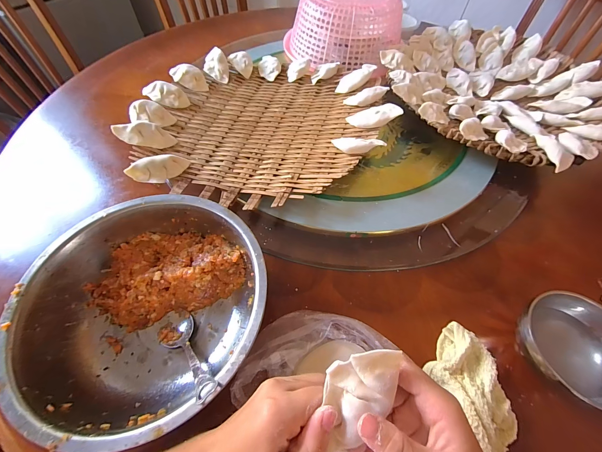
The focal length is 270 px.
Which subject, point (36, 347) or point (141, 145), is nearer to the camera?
point (36, 347)

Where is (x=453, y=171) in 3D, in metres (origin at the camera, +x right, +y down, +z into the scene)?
(0.240, -0.085, 0.420)

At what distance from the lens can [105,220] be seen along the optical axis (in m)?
0.30

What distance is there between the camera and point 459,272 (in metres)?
0.37

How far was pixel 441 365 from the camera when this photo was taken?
0.29 meters

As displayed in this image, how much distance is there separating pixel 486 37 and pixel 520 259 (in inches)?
19.40

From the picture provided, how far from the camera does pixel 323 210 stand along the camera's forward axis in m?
0.37

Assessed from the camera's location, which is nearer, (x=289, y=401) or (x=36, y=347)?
(x=289, y=401)

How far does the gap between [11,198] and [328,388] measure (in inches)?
24.50

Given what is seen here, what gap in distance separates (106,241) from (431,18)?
134.3cm

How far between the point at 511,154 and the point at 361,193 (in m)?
0.23

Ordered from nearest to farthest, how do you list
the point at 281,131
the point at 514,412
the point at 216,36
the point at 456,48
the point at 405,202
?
1. the point at 514,412
2. the point at 405,202
3. the point at 281,131
4. the point at 456,48
5. the point at 216,36

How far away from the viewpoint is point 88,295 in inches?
12.10

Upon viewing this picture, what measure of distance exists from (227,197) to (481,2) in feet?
3.98

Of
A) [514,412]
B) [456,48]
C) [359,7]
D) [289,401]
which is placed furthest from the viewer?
[456,48]

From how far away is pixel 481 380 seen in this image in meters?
0.28

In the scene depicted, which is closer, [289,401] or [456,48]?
[289,401]

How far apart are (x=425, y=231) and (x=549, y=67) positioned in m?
0.49

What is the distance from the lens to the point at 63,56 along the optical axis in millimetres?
1002

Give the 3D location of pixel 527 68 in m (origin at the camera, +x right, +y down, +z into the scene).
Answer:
(0.453, -0.316, 0.535)

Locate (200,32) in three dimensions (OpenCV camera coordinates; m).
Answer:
(-0.300, -0.576, 0.787)

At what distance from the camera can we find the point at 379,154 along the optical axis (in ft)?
1.43

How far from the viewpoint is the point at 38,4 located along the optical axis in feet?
2.93
